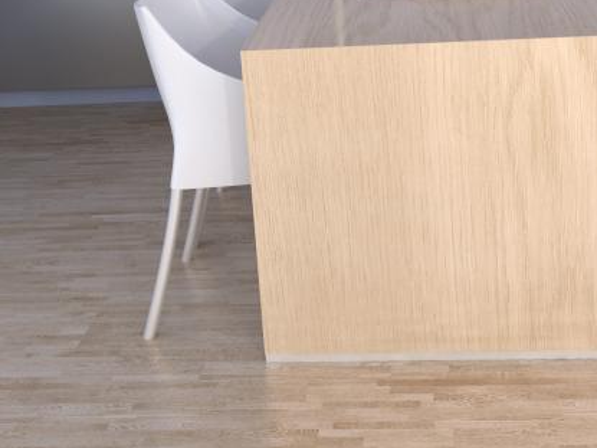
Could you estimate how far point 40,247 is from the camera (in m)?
3.68

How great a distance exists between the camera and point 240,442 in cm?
258

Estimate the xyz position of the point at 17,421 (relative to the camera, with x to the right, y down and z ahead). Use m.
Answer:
(-0.59, 0.41, 2.72)

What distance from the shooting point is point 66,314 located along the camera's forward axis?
3.22 metres

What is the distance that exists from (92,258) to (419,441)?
1.35 m

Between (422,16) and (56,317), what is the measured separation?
1.18 m

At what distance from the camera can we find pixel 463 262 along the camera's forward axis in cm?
277

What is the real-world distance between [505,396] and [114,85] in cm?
281

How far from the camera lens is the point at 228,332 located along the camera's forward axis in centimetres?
306

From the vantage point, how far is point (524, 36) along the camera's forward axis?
8.53 ft

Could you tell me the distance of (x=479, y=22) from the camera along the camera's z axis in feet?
9.06

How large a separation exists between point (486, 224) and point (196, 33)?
97 cm

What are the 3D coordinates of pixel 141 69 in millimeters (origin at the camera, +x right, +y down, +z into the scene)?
(-624, -613, 5042)

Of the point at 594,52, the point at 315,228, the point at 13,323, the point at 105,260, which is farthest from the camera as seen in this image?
the point at 105,260

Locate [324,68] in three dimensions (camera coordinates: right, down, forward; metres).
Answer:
(0.05, -0.32, 2.65)

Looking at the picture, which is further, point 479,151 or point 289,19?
point 289,19

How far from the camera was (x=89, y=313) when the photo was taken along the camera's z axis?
127 inches

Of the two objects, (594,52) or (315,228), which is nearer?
(594,52)

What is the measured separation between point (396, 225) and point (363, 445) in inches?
19.2

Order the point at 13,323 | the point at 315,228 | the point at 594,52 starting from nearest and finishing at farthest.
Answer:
the point at 594,52 < the point at 315,228 < the point at 13,323

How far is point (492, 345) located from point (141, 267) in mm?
1088

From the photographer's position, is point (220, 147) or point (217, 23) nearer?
point (220, 147)

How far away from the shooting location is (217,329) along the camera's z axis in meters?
3.09
